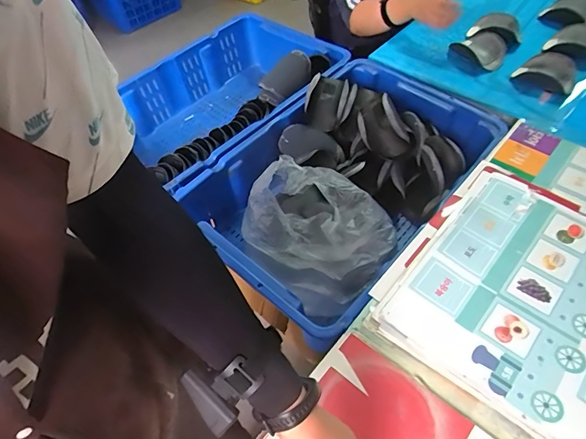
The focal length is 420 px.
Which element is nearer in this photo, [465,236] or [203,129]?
[465,236]

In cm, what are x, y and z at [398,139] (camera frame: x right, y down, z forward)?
(24.5, -18.5, 96.8)

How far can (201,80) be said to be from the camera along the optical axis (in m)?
1.313

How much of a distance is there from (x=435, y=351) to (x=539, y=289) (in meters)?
0.217

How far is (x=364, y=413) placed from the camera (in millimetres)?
573

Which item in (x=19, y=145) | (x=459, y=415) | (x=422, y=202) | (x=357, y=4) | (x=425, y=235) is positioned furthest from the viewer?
(x=357, y=4)

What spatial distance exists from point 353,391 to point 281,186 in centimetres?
52.9

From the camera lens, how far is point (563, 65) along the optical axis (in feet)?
3.433

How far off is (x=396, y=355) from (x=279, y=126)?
0.604 meters

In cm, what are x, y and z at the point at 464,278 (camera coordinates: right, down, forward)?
(28.6, 9.8, 69.5)

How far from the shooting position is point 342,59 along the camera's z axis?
1146 millimetres

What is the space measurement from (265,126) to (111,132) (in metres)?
0.693

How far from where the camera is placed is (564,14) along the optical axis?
4.051 feet

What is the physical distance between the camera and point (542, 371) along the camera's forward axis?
1.970 ft

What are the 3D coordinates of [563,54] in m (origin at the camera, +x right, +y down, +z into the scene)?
(0.705, -0.429, 1.086)

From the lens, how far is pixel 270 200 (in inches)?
30.95

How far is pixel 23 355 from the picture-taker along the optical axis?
23.9cm

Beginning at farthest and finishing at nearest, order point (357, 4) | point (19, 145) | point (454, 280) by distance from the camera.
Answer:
point (357, 4), point (454, 280), point (19, 145)

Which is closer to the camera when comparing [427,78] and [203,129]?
[427,78]

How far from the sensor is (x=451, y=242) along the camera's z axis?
73.7 centimetres

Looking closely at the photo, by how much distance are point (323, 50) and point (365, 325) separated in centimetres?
85.2

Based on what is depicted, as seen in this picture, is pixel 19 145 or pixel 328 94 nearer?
pixel 19 145

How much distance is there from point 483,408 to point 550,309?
0.208 m
